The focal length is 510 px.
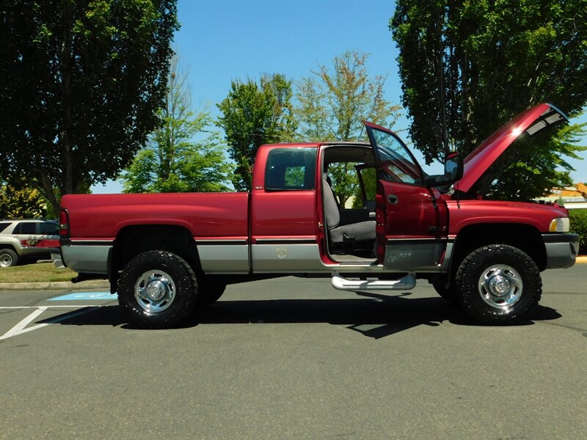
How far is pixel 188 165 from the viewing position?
27219 millimetres

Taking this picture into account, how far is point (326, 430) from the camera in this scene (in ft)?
9.67

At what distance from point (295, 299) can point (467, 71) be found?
14092 mm

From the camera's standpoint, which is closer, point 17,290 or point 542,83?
point 17,290

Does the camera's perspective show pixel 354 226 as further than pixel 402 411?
Yes

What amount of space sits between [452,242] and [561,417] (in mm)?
2776

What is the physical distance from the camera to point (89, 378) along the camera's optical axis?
4062 millimetres

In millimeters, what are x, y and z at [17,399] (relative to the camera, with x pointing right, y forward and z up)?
(-1969, 3600, -1278)

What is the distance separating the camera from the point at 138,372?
4176mm

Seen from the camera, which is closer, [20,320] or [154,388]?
[154,388]

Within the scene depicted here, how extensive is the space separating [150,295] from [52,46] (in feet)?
43.7

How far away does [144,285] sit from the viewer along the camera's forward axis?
5.92 m

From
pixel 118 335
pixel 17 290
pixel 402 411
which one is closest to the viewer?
pixel 402 411

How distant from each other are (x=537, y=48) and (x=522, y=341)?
43.7 ft

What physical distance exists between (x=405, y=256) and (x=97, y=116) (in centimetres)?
1423

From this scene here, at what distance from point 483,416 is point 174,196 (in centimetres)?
400

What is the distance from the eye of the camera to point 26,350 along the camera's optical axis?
16.5ft

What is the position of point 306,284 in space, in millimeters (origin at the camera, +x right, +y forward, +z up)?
(268, 10539, -1340)

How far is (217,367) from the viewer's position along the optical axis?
14.1 ft

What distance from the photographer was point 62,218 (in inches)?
236

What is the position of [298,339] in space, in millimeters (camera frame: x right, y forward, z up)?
(49, 5230, -1242)

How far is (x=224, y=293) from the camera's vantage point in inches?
364

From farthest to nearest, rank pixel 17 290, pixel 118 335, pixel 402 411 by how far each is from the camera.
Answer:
1. pixel 17 290
2. pixel 118 335
3. pixel 402 411
